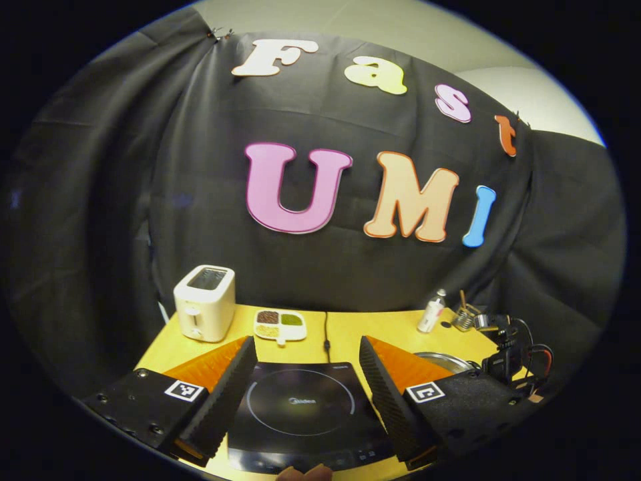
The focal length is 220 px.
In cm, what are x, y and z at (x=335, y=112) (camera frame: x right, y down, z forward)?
(5.1, -43.6, 53.3)

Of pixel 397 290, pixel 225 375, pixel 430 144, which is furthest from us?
pixel 397 290

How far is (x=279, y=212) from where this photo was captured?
60.9 cm

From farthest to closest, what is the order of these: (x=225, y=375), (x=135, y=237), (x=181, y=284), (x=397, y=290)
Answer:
(x=397, y=290) → (x=135, y=237) → (x=181, y=284) → (x=225, y=375)

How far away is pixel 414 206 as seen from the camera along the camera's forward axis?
637mm

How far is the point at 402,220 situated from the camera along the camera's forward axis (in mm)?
648

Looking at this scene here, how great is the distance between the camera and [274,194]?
591 millimetres

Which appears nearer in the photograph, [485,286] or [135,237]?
[135,237]

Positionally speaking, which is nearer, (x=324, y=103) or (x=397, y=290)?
(x=324, y=103)

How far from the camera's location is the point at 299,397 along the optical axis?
29.6 cm

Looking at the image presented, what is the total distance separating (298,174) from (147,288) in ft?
2.308

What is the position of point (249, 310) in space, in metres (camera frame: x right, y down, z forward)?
(-0.234, 0.263, 0.644)

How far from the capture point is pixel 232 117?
50.4 centimetres

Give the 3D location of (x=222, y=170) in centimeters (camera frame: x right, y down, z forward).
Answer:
(-28.6, -23.8, 55.1)

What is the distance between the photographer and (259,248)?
63.9 cm

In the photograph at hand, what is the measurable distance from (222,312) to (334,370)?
1.029 ft

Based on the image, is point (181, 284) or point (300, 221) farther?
point (300, 221)

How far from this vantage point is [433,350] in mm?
524

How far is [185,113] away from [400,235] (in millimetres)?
854

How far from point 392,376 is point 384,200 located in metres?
0.599

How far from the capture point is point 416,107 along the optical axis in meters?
0.544

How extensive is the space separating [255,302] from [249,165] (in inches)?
20.32

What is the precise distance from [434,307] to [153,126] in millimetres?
1123
